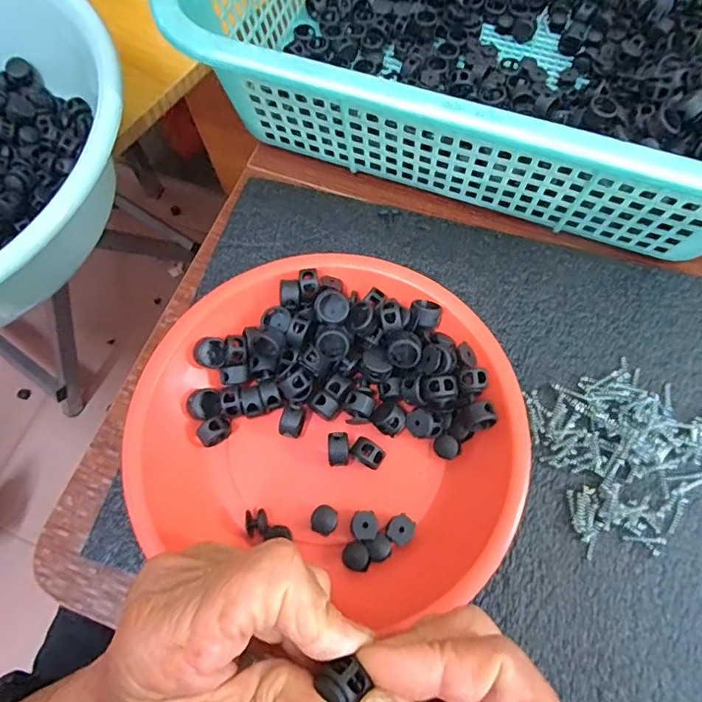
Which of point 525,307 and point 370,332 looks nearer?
point 370,332

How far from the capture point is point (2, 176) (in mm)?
337

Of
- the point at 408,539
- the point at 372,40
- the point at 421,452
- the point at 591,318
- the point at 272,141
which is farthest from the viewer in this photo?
the point at 372,40

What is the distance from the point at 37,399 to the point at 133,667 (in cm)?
87.3

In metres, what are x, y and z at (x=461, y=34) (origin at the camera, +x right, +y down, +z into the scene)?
(0.084, -0.241, 0.379)

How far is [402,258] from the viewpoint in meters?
0.314

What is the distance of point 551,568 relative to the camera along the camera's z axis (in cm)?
24.9

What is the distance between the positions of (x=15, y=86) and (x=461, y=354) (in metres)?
0.415

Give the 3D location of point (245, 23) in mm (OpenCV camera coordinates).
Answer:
(-72, -225, 342)

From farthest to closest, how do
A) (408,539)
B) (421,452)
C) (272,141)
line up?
(272,141) > (421,452) > (408,539)

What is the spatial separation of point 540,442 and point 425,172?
6.93 inches

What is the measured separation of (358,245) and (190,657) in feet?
0.792

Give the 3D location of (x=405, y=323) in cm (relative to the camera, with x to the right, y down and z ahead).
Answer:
(2.8, -1.4, 25.7)

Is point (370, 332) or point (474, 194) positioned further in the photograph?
point (474, 194)

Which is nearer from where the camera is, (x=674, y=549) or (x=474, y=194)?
(x=674, y=549)

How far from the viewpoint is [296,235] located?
0.322 m

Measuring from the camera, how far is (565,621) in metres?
0.240

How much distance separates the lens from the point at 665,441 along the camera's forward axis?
26.3cm

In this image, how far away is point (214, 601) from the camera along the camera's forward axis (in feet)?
0.472

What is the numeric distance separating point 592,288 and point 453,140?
0.410ft

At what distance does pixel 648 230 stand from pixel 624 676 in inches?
9.09

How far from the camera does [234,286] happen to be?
0.919ft

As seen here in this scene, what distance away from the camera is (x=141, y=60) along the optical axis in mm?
534
